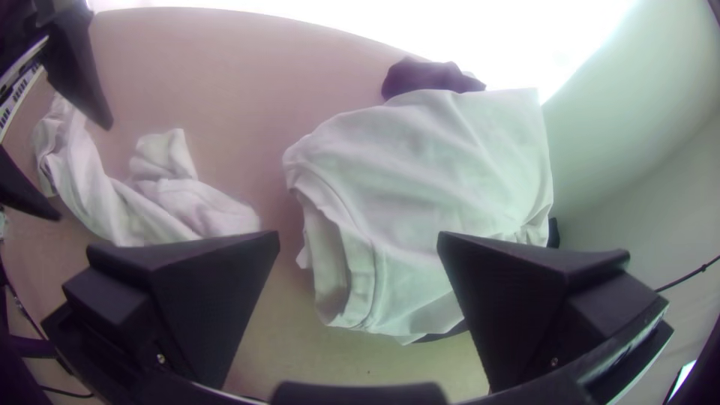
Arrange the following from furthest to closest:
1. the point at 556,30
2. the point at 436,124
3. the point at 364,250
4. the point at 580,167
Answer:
the point at 580,167 > the point at 556,30 > the point at 436,124 > the point at 364,250

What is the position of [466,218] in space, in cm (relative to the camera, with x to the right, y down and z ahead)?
(8.9, 4.0, 20.3)

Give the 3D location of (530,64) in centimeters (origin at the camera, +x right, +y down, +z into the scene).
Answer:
(48.6, -30.7, 57.4)

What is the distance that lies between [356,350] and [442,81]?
1.003 feet

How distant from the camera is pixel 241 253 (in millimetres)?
74

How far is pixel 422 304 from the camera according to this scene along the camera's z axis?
0.635 feet

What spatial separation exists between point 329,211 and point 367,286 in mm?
69

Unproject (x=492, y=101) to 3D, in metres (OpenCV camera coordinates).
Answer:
(0.137, -0.074, 0.238)

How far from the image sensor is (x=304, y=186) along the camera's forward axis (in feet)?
0.766

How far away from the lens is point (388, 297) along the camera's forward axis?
0.192 meters

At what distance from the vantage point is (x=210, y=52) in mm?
376

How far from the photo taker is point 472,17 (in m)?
0.517

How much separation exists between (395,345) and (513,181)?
0.717 ft

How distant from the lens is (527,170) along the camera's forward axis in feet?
0.773

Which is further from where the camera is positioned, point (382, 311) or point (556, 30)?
point (556, 30)

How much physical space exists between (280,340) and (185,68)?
43.7 centimetres

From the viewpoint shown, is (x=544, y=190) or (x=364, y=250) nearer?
(x=364, y=250)

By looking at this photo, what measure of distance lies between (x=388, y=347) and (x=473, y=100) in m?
0.283

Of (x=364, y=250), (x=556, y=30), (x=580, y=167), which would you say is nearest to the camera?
(x=364, y=250)

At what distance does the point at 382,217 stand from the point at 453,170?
0.238 feet

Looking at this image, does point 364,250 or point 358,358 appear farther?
point 358,358

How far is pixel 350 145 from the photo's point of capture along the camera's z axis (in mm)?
234

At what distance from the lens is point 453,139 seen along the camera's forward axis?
8.57 inches
